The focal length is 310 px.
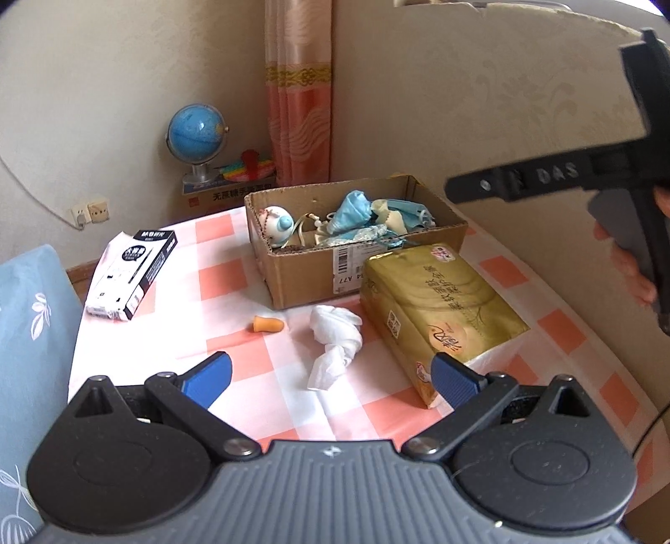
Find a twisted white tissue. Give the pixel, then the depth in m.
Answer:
(335, 347), 0.234 m

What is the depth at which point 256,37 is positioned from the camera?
87.4cm

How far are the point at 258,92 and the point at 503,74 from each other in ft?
3.227

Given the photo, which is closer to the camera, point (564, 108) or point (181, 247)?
point (564, 108)

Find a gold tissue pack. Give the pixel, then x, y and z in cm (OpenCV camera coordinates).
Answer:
(440, 317), at (8.2, 2.8, 22.5)

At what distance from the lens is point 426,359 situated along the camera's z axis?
0.214 m

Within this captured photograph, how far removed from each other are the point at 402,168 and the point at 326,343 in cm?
48.3

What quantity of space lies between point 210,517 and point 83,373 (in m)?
0.308

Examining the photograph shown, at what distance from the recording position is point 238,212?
45.0cm

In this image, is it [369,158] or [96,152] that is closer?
[369,158]

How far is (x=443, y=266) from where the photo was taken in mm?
271

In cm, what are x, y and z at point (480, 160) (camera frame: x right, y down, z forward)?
(22.9, -18.6, 41.7)

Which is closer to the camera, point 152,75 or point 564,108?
point 564,108

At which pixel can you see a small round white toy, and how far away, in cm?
(276, 226), 33.9 cm

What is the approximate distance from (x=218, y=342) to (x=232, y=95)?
1076 mm

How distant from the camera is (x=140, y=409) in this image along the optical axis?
0.081m

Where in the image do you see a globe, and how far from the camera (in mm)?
(196,134), 859 mm

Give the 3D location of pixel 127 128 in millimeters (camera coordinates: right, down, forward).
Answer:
(-760, -567, 875)

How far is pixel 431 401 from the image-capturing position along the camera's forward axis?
21.9 cm

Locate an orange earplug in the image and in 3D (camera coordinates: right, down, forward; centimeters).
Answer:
(268,324), at (-5.8, 4.0, 28.3)

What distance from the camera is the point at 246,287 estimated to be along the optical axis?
0.336 meters

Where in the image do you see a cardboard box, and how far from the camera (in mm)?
[292,272], 279 mm

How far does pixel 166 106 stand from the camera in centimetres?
90.3
